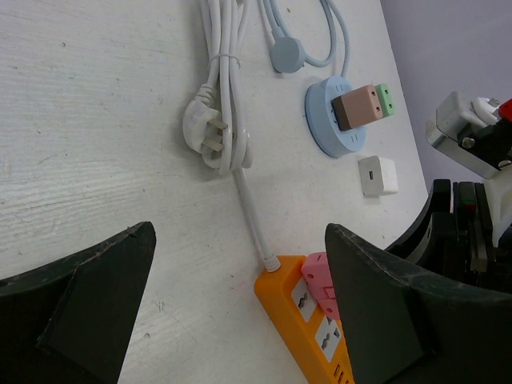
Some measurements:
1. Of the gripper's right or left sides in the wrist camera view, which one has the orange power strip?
right
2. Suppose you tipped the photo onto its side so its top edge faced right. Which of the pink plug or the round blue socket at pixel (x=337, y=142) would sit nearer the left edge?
the pink plug
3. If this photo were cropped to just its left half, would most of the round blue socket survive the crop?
no
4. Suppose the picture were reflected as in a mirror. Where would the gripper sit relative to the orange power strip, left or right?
right
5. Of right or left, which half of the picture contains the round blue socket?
right
